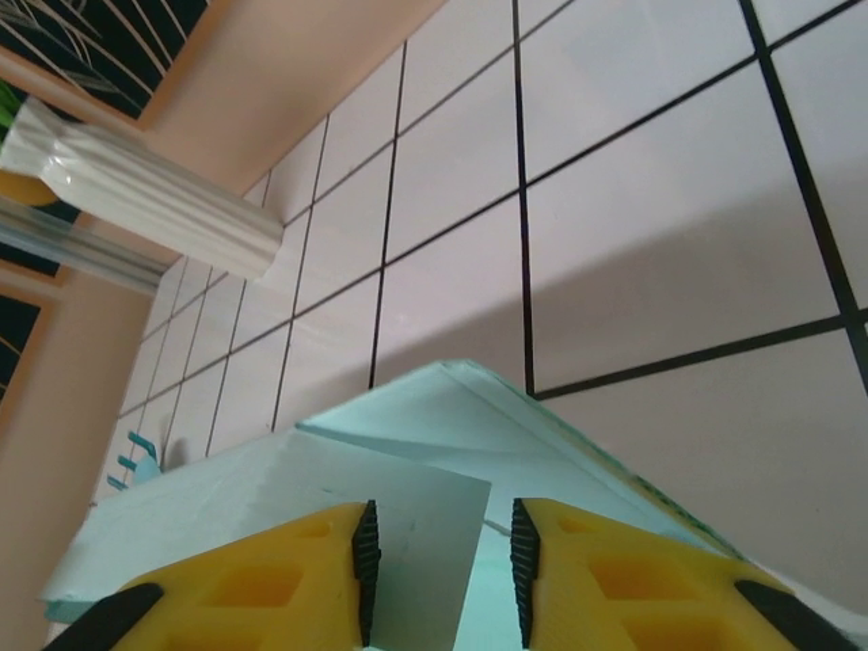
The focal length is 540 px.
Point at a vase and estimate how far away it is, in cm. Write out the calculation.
Position in the image: (98, 170)
Opposite edges: (125, 228), (159, 156)
Span in pixels = √((159 − 125)² + (228 − 156)²) = 80 px
Physical span ≈ 5.7 cm
Depth = focal length × physical span / span in pixels = 540 × 5.7 / 80 = 38.5 cm
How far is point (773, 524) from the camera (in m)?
0.131
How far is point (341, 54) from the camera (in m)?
0.452
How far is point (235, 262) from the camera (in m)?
0.429
